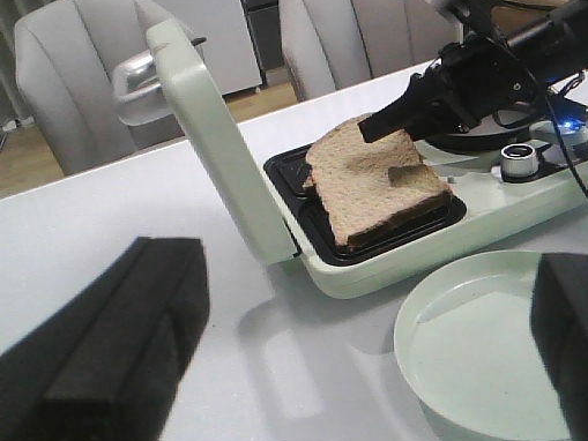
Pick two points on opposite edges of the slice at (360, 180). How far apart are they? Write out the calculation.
True span ≈ 10.1 cm
Edges: (322, 201), (417, 151)
Apparent span = sqrt((417 - 322)^2 + (201 - 151)^2) = 107 px
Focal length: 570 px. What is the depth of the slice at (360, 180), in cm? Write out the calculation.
Depth = focal length * true span / apparent span = 570 * 10.1 / 107 = 53.8 cm
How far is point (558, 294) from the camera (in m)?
0.097
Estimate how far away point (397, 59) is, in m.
1.508
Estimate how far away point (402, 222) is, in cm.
48.3
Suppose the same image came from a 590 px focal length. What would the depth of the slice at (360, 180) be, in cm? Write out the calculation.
Depth = focal length * true span / apparent span = 590 * 10.1 / 107 = 55.7 cm
